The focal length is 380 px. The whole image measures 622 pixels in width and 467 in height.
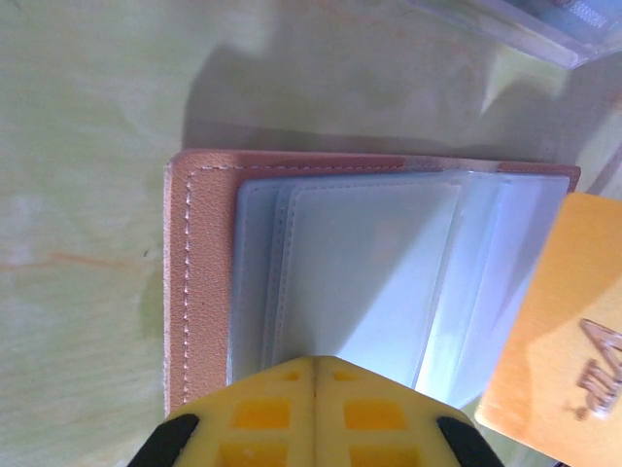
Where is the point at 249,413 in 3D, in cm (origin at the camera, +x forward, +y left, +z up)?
(7.0, 1.1, -3.3)

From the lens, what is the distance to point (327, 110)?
0.084 m

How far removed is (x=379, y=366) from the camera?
112 millimetres

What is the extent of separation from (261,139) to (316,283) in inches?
1.33

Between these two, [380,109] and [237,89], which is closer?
[237,89]

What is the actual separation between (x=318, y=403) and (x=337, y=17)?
0.246 feet

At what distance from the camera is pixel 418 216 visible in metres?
0.101

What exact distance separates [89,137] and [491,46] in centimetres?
10.4

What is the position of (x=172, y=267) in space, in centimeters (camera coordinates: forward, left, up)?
(7.1, 2.6, -0.6)

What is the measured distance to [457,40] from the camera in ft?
0.322

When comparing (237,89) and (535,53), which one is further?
(535,53)

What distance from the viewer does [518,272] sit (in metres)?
0.150

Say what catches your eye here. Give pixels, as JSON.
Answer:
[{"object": "yellow card", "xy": [554, 321]}]

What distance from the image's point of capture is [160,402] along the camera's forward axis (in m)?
0.085

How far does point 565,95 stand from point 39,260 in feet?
0.548

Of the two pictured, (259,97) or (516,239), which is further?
(516,239)

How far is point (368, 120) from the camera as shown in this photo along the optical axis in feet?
0.298

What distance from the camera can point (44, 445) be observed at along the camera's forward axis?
7.3cm
